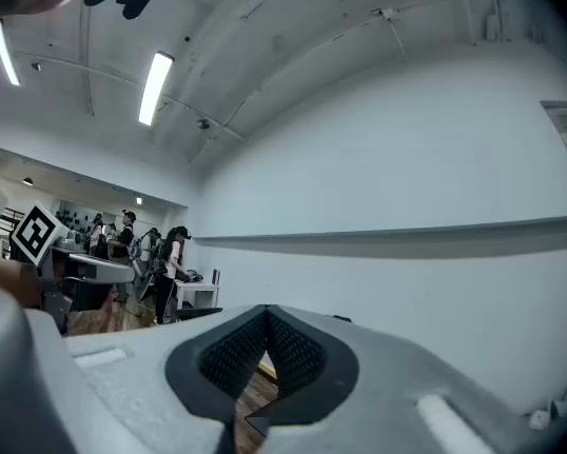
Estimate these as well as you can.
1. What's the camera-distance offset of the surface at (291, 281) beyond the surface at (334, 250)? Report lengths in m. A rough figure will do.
Approximately 0.2 m.
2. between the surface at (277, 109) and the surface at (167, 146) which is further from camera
The surface at (167, 146), I'd say.
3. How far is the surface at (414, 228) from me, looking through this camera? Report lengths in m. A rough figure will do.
Its depth is about 0.8 m.
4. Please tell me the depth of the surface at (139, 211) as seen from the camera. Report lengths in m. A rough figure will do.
I'd say 3.8 m.
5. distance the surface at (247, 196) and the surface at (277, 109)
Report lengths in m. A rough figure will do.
Around 1.2 m, point to point.
